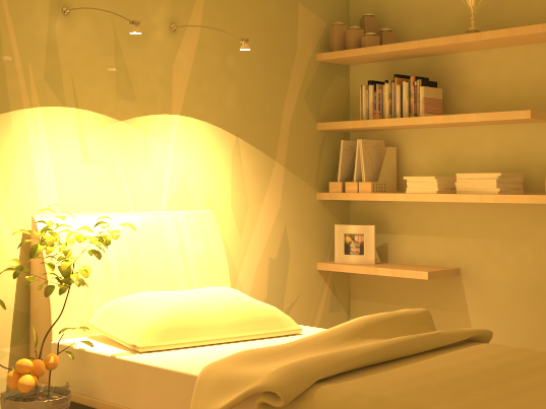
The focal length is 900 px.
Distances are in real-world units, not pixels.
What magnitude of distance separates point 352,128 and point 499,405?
2699 mm

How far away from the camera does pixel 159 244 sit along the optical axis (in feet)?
13.7

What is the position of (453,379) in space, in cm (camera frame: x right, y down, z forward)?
(56, 54, 283)

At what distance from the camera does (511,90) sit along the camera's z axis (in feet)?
15.2

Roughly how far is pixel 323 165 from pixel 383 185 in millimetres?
394

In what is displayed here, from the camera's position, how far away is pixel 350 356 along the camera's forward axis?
2881mm

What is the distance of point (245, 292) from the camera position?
15.7ft

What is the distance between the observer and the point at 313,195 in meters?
5.15

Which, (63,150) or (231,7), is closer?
(63,150)

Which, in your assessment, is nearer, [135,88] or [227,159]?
[135,88]

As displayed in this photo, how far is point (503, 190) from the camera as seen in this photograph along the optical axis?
4.43 m

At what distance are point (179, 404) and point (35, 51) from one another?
1.67m

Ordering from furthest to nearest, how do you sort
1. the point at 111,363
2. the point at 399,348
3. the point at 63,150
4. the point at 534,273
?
the point at 534,273
the point at 63,150
the point at 111,363
the point at 399,348

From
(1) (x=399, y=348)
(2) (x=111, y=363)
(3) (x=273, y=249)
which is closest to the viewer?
(1) (x=399, y=348)

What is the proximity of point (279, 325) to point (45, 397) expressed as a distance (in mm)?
1006

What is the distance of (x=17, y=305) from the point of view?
381 cm

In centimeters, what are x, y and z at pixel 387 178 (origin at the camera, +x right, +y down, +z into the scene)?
(64, -15, 505)

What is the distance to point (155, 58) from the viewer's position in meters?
4.30

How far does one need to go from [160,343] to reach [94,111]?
1.18 metres

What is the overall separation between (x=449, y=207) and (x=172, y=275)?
1.63 meters

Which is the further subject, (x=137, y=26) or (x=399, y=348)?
(x=137, y=26)

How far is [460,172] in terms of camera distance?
16.0 ft

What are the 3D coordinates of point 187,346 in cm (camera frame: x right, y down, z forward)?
(-33, 55, 353)
